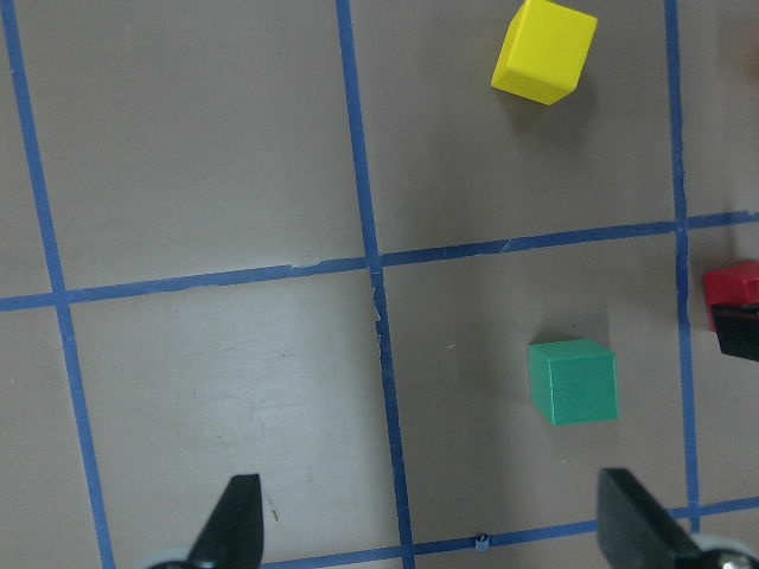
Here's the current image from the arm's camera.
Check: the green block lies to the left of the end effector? No.
